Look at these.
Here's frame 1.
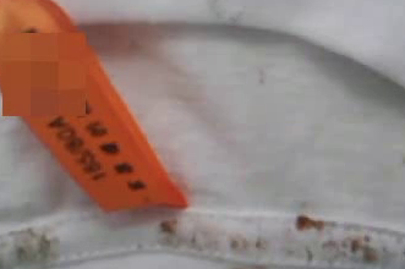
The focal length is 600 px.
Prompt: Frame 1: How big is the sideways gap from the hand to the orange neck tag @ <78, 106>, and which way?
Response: Roughly 0.9 in to the left.

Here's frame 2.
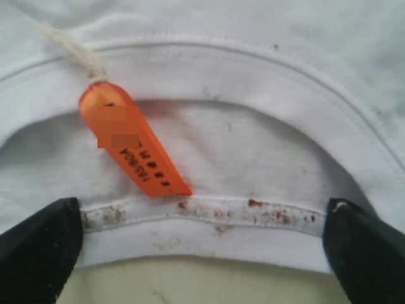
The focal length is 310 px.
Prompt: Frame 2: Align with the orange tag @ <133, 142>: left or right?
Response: Pretty sure it's left.

